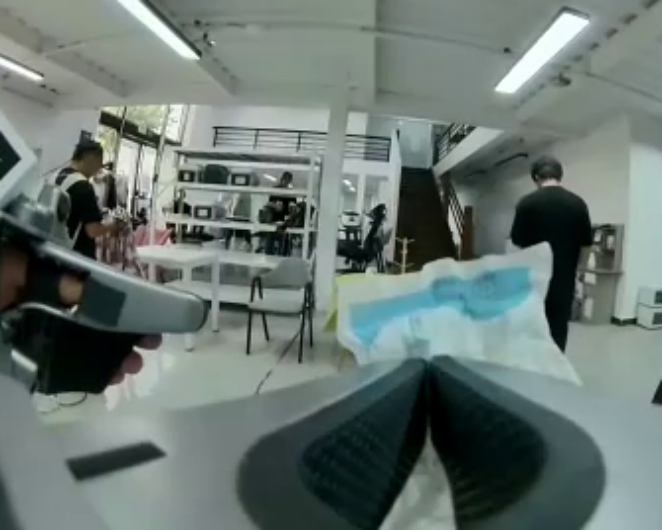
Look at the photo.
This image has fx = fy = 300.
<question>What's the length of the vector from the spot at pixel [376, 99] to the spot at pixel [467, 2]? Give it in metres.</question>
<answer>2.08</answer>
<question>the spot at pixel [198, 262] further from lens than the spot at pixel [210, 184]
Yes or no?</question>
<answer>no</answer>
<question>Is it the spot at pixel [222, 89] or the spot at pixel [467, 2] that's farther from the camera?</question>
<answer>spot at pixel [222, 89]</answer>
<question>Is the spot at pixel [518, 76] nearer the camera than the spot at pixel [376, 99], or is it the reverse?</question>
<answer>spot at pixel [518, 76]</answer>
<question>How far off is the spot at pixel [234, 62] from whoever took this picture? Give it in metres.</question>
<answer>3.20</answer>
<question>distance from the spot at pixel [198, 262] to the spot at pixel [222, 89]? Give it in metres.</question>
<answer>2.48</answer>
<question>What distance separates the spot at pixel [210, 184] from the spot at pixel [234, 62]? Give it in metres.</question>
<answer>1.49</answer>
